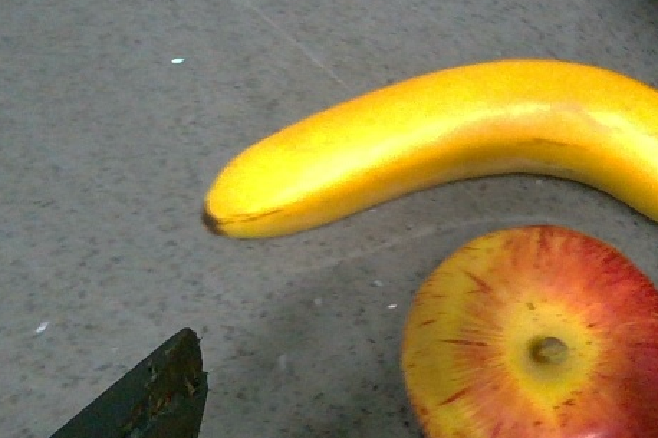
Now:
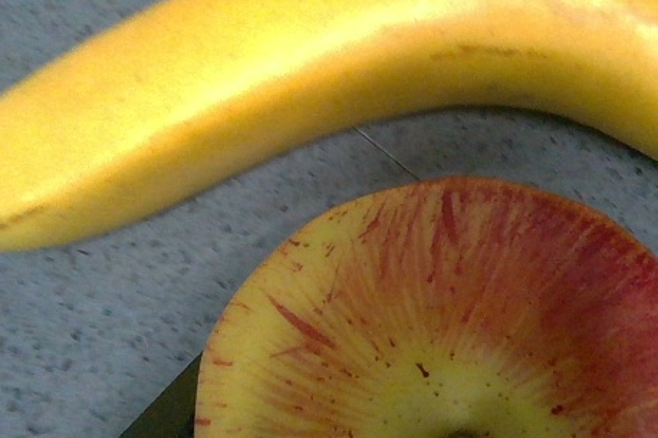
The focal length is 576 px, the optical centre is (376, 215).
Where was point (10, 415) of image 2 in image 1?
[226, 342]
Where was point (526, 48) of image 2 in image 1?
[572, 142]
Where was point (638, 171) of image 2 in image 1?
[635, 223]
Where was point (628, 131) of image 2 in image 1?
[630, 196]
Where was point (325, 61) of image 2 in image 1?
[456, 140]
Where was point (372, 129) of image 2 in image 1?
[467, 183]
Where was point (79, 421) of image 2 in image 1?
[272, 349]
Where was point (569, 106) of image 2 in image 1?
[595, 178]
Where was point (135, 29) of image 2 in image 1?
[342, 111]
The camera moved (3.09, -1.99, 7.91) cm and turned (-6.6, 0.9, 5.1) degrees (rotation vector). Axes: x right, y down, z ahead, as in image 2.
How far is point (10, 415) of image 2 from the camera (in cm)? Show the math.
Match in image 1: (226, 342)
Lens distortion: small
Without the rotation = (226, 342) rotated by (6.6, -0.9, -5.1) degrees = (228, 287)
Parallax in x = 228 - 10 = 218 px
Pixels from centre = 228 - 376 = -148 px
Depth = (focal length · move right - pixels from centre · move ahead) / parallax = (576 · 3.09 - (-148) · 7.91) / 218 = (1779.84 - (-1170.68)) / 218 = 2950.52 / 218 = 13.5 cm
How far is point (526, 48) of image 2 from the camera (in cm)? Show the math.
Match in image 1: (572, 142)
Lens distortion: small
Without the rotation = (572, 142) rotated by (6.6, -0.9, -5.1) degrees = (556, 57)
Parallax in x = 556 - 526 = 30 px
Pixels from centre = 556 - 376 = 180 px
Depth = (focal length · move right - pixels from centre · move ahead) / parallax = (576 · 3.09 - 180 · 7.91) / 30 = (1779.84 - 1423.8) / 30 = 356.04 / 30 = 11.9 cm
